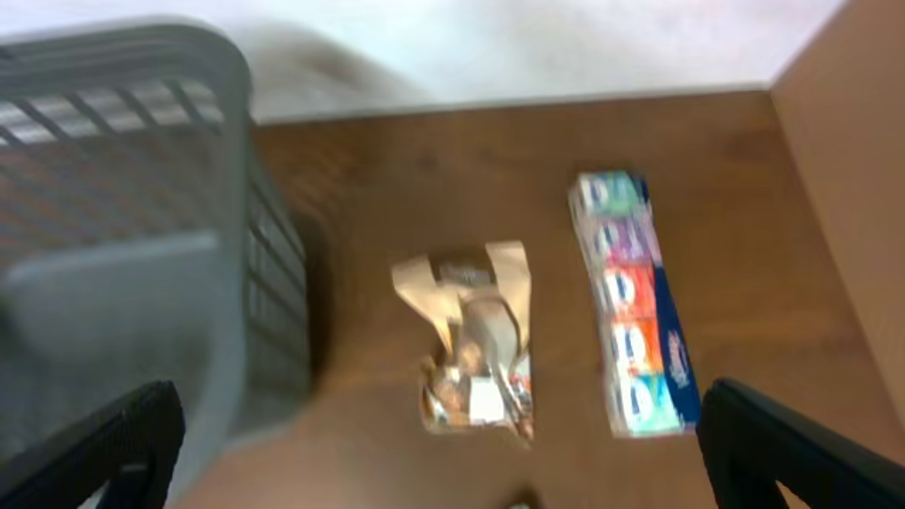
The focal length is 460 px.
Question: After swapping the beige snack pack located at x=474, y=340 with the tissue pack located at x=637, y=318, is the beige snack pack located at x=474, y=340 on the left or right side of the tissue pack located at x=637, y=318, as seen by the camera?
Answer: Right.

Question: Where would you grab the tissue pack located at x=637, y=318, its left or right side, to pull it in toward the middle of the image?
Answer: Left.

